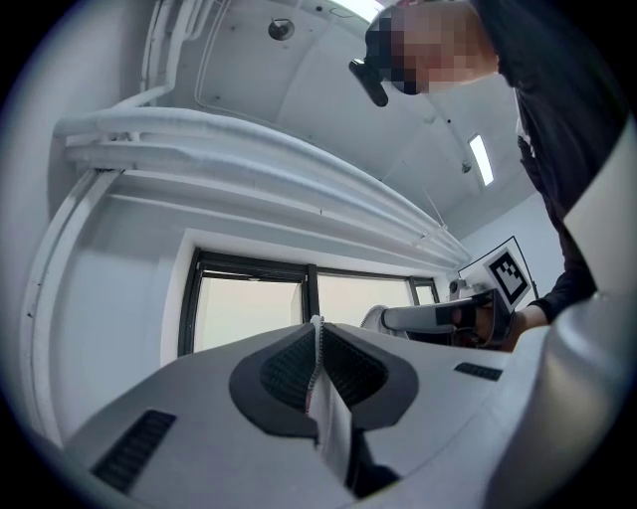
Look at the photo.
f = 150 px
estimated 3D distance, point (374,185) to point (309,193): 41 centimetres
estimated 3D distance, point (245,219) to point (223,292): 56 centimetres
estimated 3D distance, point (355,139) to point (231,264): 205 centimetres
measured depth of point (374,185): 85 centimetres
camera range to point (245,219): 94 centimetres
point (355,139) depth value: 167 centimetres
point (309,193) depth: 86 centimetres
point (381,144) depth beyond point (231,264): 67 centimetres
